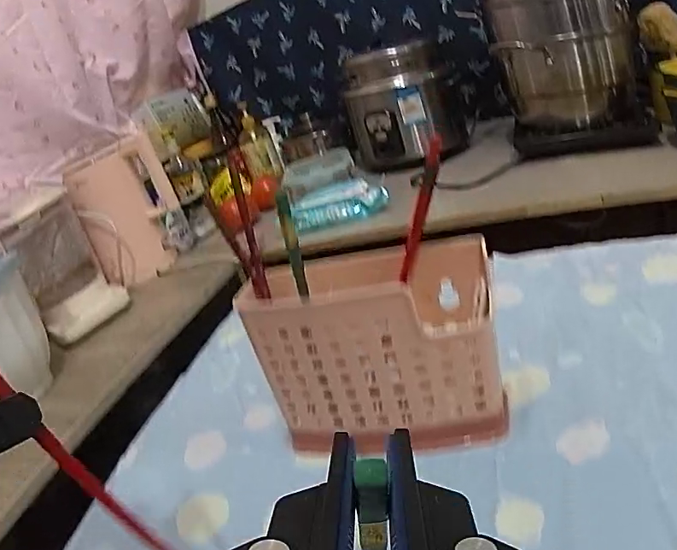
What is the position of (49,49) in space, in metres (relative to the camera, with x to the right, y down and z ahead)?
(-0.631, -0.499, 0.955)

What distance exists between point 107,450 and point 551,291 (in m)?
0.549

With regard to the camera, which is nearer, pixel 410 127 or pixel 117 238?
pixel 117 238

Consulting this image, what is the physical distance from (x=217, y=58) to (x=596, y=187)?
3.697 feet

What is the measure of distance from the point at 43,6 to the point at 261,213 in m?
0.716

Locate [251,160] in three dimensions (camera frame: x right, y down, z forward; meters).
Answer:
(-0.218, -0.287, 1.291)

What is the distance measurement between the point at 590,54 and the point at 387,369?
74.2cm

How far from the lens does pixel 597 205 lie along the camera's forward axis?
2.288 feet

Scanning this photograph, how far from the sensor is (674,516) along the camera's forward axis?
260 mm

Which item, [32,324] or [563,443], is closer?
[563,443]

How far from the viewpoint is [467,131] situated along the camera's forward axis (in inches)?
44.30

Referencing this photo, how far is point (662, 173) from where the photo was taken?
70.2 cm

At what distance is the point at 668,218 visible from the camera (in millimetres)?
760

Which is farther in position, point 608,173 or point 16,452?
point 608,173

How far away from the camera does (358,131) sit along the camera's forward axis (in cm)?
109.7

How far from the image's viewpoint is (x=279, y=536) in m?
0.085

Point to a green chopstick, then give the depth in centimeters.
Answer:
(370,518), 10.6 centimeters

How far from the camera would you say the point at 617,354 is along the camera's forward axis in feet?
1.373

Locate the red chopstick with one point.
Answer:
(97, 488)
